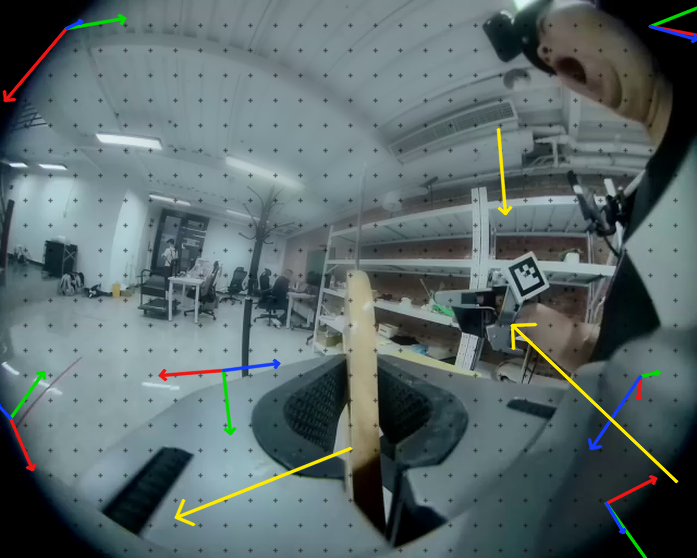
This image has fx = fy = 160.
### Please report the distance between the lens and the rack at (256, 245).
3.0 ft

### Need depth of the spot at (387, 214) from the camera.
8.2 ft

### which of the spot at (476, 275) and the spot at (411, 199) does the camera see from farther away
the spot at (411, 199)

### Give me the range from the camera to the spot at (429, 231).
5.5 ft

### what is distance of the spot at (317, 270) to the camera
10.1 ft

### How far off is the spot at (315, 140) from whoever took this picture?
5.6 ft

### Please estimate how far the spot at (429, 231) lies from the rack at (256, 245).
5.4 ft

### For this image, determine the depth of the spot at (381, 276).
7.8 ft

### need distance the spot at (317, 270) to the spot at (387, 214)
5.3 ft

